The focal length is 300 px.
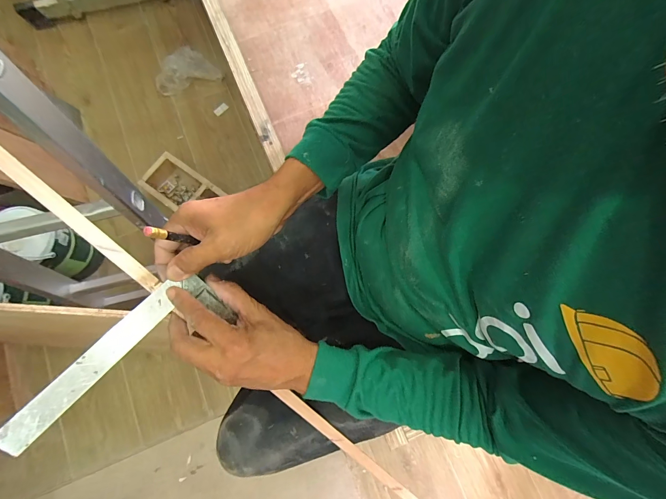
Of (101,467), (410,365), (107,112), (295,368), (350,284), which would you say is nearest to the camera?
(295,368)

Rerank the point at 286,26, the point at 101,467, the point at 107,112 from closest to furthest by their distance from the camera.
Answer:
the point at 286,26
the point at 101,467
the point at 107,112

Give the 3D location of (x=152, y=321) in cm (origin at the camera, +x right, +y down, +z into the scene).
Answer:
(-18.6, 7.4, 31.3)

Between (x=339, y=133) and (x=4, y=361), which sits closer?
(x=339, y=133)

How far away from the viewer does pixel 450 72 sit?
0.242 m

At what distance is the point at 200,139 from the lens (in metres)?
1.105

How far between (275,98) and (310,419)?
672 millimetres

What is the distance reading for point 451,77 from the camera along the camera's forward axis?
0.791ft

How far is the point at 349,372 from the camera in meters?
0.332

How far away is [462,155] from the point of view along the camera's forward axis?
0.240 meters

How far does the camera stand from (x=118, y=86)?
3.879ft

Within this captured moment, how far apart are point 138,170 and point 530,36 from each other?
4.186 ft

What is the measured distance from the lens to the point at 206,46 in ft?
3.995

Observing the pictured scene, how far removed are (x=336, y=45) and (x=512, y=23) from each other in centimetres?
69.4

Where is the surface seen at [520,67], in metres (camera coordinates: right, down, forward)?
(0.115, -0.111, 0.187)

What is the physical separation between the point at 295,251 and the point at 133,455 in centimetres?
89.2

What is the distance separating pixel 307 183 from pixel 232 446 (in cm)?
37.4

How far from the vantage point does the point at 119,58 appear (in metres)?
1.193

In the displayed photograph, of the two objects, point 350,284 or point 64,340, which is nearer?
point 350,284

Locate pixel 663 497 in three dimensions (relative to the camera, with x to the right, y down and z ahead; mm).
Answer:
(220, 165, 202)

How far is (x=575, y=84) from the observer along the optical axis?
165 mm

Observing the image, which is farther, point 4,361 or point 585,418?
point 4,361

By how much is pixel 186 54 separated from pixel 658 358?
1401 millimetres
